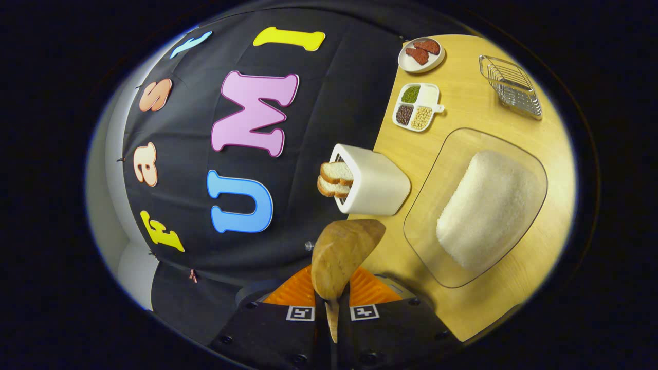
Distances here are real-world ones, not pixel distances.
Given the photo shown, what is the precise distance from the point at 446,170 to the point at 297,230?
2.229 ft

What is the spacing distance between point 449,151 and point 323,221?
633mm

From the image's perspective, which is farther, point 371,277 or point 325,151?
point 325,151

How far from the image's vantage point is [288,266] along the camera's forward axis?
802 millimetres

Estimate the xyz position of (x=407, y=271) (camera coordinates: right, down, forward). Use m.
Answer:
(0.198, 0.237, 0.334)

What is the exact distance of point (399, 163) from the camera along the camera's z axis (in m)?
0.44

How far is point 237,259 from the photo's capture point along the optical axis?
0.70m

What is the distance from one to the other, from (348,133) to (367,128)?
0.291 ft

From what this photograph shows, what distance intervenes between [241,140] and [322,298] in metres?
0.65

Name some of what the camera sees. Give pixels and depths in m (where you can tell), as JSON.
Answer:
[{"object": "sectioned dish", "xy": [417, 107], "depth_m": 0.347}, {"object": "wire basket", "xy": [511, 85]}, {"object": "small plate", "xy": [421, 54]}]

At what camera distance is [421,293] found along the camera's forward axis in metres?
0.27

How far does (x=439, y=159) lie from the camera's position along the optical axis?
0.30 m

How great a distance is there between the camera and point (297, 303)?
71 mm

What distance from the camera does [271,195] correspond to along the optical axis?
0.67 meters

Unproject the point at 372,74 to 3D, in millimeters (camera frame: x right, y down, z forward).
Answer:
(182, -552, 520)

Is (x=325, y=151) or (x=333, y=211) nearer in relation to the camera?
(x=325, y=151)

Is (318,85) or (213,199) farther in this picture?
(213,199)

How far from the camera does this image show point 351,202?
0.36 metres
